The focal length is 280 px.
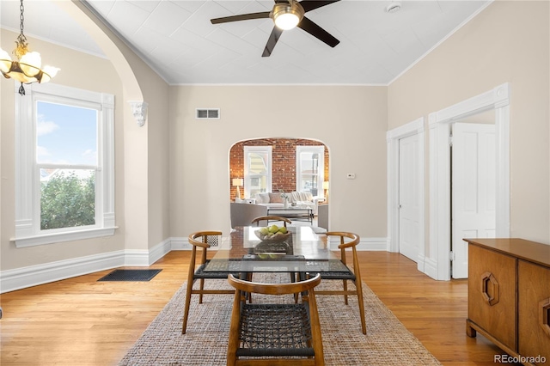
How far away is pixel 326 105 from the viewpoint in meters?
4.89

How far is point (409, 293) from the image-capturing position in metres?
3.08

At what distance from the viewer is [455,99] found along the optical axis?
3.15 metres

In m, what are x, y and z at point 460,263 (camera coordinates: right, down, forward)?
(2.33, 1.01, 3.50)

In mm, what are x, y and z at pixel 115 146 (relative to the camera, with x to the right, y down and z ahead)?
(-2259, -518, 3938)

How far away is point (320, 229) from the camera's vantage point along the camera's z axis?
14.4 feet

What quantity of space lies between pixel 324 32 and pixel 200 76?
2.71 meters

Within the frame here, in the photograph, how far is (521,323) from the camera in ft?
5.69

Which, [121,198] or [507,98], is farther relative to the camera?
[121,198]

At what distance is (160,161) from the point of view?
14.8ft

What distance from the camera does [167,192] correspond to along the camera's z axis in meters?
4.79

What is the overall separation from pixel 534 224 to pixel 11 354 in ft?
13.3

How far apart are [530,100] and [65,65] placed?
4.93 m

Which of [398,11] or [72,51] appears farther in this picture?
[72,51]

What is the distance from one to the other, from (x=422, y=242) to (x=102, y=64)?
16.5 ft

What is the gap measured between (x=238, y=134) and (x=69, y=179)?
2541 millimetres

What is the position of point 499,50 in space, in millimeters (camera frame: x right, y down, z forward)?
(2053, -1213, 2539)

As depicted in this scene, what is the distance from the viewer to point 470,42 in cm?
291

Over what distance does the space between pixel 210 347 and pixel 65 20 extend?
358 cm

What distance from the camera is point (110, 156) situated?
388 cm

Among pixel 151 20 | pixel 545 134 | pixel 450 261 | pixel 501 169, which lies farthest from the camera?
pixel 450 261

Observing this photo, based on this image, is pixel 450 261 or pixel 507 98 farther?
pixel 450 261

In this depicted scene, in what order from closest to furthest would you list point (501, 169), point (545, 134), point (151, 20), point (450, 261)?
1. point (545, 134)
2. point (501, 169)
3. point (151, 20)
4. point (450, 261)
